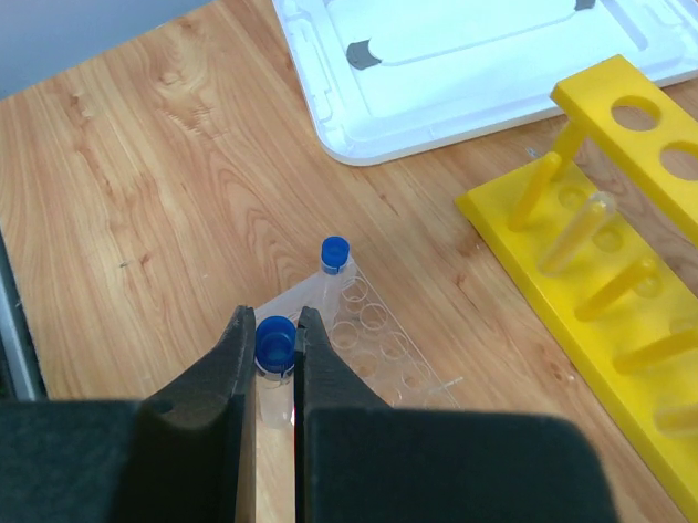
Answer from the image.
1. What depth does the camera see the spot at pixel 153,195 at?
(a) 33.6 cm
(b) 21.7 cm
a
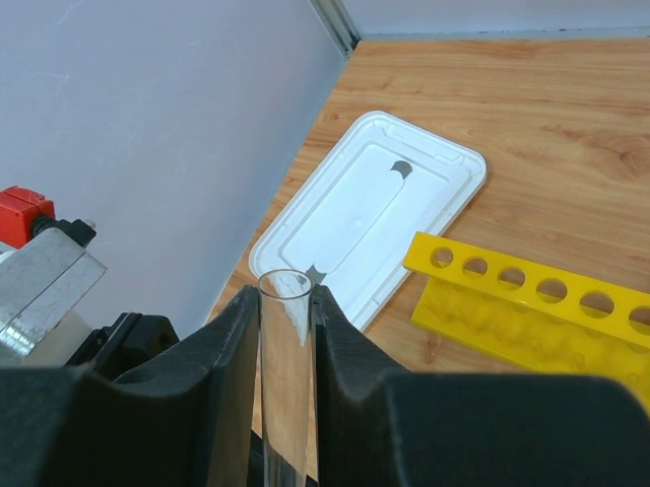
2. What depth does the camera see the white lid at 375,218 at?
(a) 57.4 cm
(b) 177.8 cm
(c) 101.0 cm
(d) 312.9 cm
a
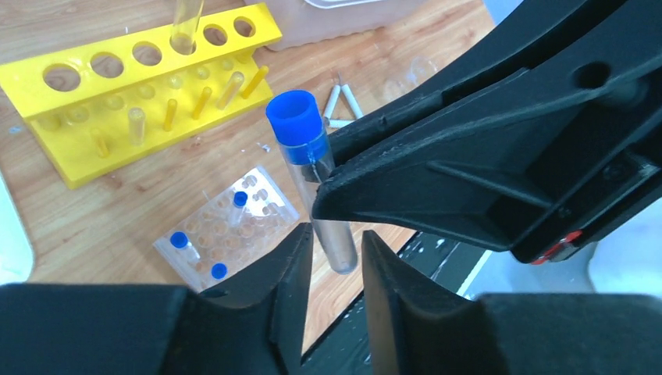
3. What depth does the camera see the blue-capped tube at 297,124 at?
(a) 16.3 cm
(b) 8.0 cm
b
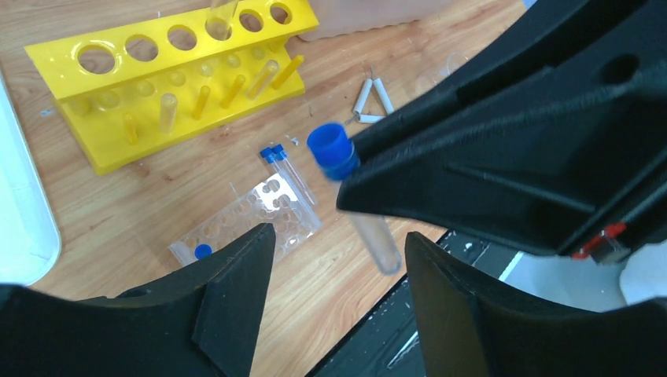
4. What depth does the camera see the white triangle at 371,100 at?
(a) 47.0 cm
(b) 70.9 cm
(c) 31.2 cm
a
